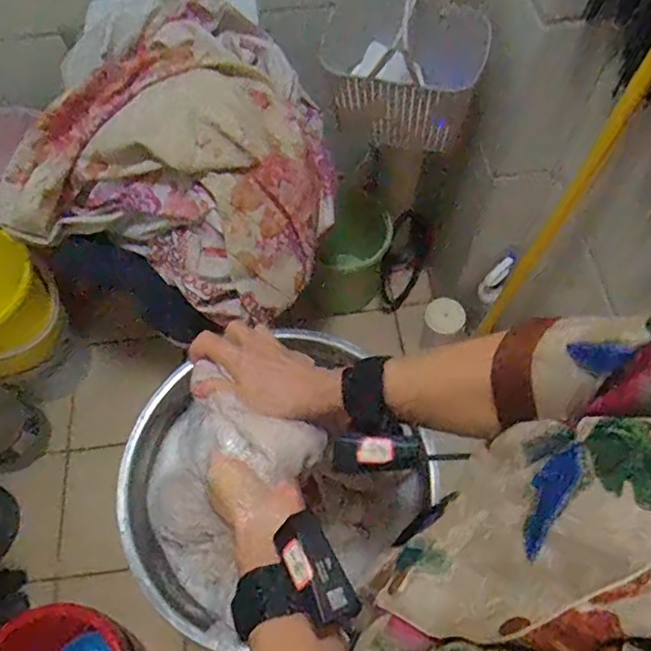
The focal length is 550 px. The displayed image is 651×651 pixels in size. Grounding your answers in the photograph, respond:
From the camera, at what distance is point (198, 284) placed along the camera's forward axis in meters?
0.90

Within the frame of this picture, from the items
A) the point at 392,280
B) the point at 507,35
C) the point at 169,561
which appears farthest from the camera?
the point at 392,280

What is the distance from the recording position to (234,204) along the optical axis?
87.2 cm

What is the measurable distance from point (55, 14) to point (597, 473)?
1.69 m

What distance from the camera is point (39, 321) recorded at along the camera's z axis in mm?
1378

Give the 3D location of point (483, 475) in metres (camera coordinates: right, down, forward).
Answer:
(0.099, 0.094, 0.342)

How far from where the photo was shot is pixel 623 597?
197mm

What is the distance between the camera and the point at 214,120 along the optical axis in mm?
843

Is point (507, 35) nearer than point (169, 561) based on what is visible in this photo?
No

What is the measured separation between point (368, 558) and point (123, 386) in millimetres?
1121

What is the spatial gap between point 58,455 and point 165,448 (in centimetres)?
82.5

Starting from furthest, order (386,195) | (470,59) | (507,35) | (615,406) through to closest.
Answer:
(386,195) → (470,59) → (507,35) → (615,406)

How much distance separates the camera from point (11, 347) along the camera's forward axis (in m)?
1.34

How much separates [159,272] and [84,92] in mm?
351

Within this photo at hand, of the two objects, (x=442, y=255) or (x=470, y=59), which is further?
(x=442, y=255)

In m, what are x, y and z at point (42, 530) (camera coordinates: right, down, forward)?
(-0.738, 0.535, 1.424)

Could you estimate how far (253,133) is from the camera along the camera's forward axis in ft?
2.88

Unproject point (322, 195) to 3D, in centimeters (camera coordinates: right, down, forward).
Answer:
(-0.6, -24.1, 101.6)

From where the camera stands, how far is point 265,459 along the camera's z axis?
17.81 inches

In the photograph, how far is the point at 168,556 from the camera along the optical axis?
809 millimetres

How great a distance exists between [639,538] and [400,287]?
1.40m

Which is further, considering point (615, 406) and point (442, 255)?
point (442, 255)

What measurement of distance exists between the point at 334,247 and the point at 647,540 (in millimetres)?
1384
